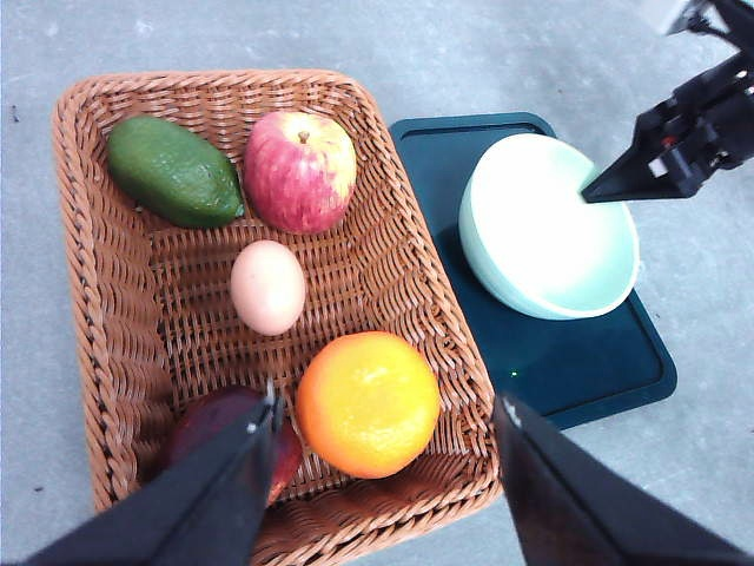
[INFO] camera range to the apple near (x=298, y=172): 0.31 metres
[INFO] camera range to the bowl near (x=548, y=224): 0.43 metres
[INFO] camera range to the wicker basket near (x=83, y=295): 0.26 metres
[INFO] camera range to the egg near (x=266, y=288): 0.30 metres
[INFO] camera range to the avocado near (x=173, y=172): 0.31 metres
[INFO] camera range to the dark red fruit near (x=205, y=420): 0.25 metres
